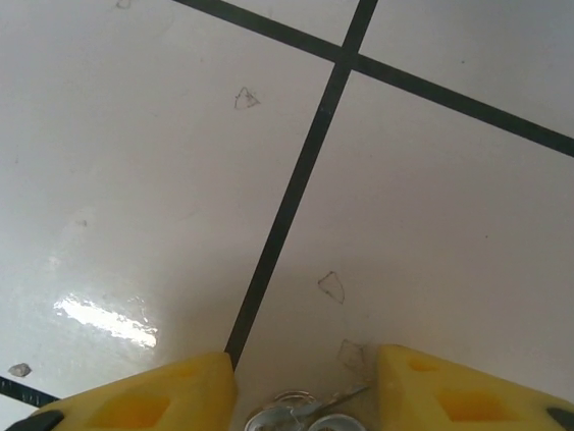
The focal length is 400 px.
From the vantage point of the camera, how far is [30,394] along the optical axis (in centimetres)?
9.4

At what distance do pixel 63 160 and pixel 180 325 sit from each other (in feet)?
0.152

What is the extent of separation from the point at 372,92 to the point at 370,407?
73 mm

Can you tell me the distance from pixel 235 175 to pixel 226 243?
0.051ft

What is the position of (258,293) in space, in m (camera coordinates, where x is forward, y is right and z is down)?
(0.093, -0.007, 0.018)

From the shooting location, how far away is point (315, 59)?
3.59 inches

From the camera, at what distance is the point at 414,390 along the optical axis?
0.068 metres

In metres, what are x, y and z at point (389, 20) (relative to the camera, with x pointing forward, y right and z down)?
(0.091, 0.023, -0.044)

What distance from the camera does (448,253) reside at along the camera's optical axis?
0.302ft

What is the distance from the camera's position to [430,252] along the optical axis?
0.092 meters

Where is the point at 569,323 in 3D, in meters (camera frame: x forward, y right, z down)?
(0.092, 0.066, 0.025)

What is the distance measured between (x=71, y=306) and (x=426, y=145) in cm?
9.0

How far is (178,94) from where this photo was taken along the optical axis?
3.60 inches

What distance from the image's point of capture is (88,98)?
92 millimetres

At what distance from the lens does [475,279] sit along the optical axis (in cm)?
9.2

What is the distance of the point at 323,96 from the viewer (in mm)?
91

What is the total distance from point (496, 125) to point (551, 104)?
0.044ft

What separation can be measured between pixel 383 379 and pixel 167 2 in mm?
95
